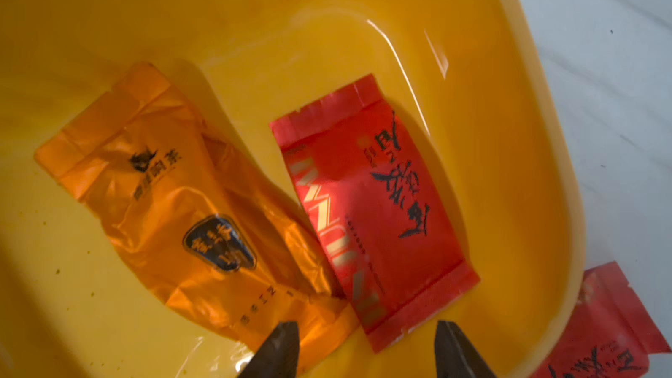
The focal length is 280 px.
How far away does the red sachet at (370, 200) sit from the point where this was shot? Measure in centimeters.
about 11.9 centimeters
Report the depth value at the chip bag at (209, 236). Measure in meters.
about 0.112 meters
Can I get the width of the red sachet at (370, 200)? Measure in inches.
about 2.1 inches
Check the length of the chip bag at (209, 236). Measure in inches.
about 5.2 inches
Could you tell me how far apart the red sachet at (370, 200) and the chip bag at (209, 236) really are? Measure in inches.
about 2.6 inches
